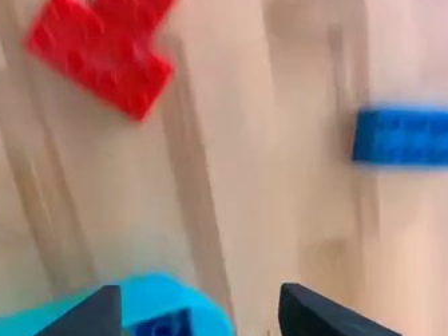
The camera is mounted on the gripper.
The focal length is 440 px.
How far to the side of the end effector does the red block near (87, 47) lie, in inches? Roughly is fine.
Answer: Left by 2in.
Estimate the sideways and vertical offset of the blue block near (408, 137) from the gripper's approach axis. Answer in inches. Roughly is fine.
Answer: Right by 5in / up by 1in.
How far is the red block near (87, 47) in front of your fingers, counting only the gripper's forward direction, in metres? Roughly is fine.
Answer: 0.12m.
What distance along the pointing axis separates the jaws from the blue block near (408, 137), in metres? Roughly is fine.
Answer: 0.14m.
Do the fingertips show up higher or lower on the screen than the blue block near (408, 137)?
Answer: Lower.
